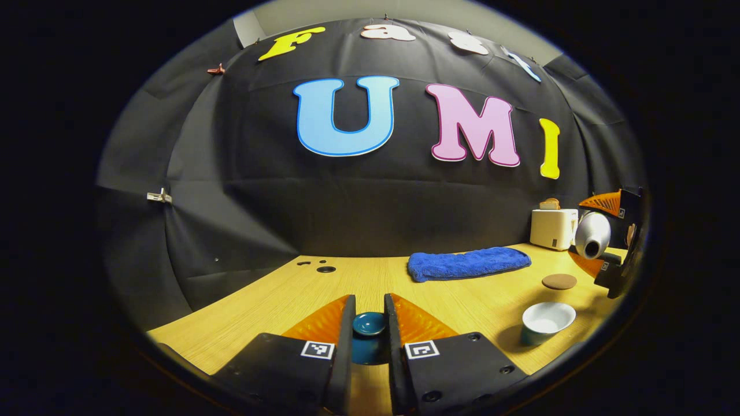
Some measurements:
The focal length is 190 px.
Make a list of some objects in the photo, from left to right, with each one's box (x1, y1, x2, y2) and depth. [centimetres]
- blue letter U: [293, 76, 399, 157], 49.2 cm
- blue towel: [408, 247, 531, 282], 45.6 cm
- pink letter M: [426, 84, 520, 167], 49.5 cm

